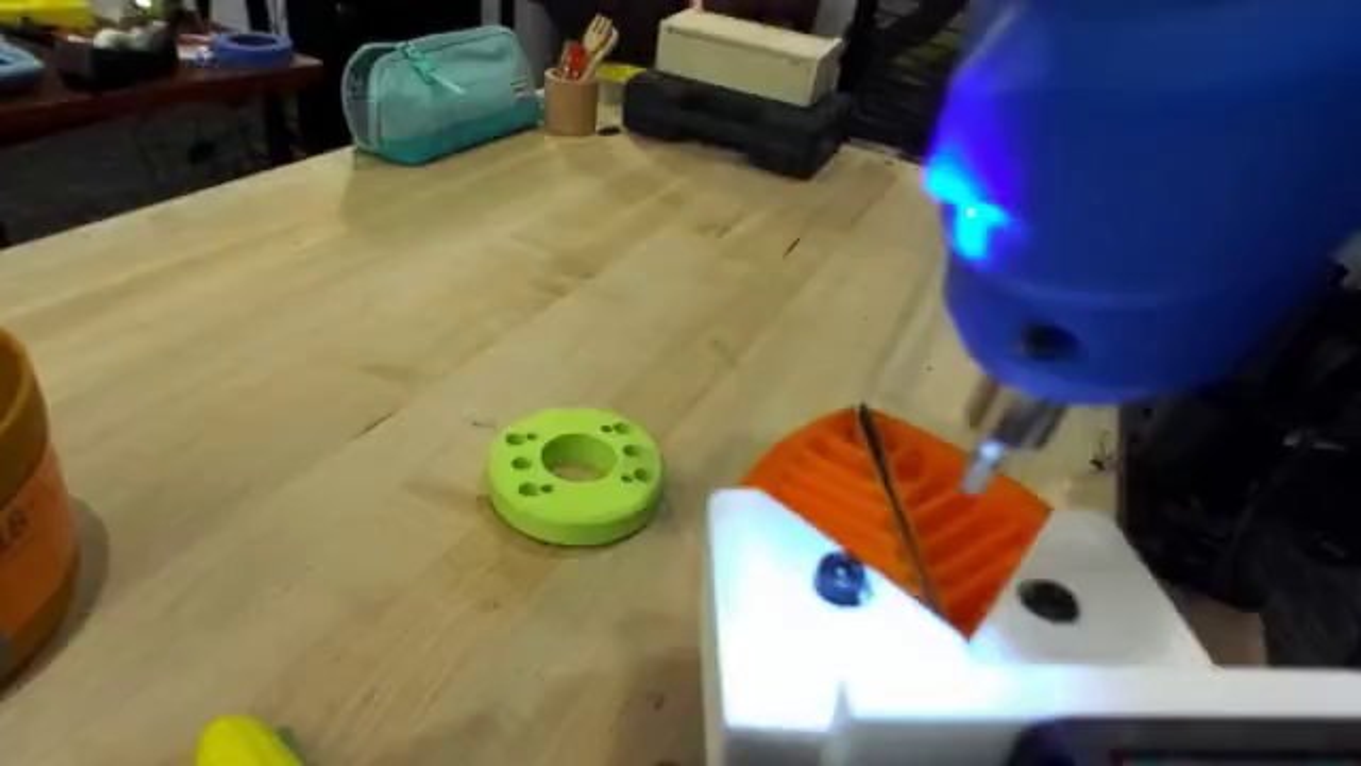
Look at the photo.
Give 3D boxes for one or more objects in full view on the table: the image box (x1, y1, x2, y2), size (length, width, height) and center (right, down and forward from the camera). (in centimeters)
- lime green plastic disc: [487, 409, 663, 547]; [8.4, 7.8, 2.2]; [-5.2, 5.0, 38.9] cm

